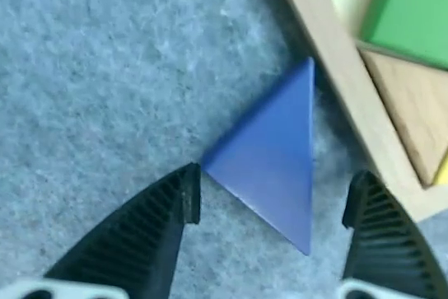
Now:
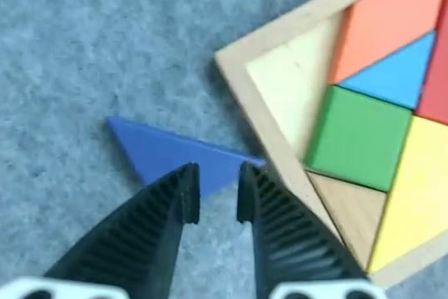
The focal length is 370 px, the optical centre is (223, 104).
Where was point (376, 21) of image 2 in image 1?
out of view
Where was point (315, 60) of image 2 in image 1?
out of view
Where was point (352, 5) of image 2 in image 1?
out of view
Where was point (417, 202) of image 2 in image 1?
out of view
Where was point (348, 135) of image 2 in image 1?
out of view
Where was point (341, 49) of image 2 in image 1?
out of view
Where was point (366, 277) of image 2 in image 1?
on the gripper
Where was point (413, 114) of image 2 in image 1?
out of view
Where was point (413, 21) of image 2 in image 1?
out of view
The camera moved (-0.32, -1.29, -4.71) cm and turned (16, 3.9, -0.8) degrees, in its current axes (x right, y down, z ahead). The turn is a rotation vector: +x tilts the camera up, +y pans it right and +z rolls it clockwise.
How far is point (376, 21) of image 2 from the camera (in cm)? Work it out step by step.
In image 1: out of view, so can't triangulate
Depth by eye ≈ 15.1 cm
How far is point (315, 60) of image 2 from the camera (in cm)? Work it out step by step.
In image 1: out of view, so can't triangulate
Depth by eye ≈ 15.7 cm
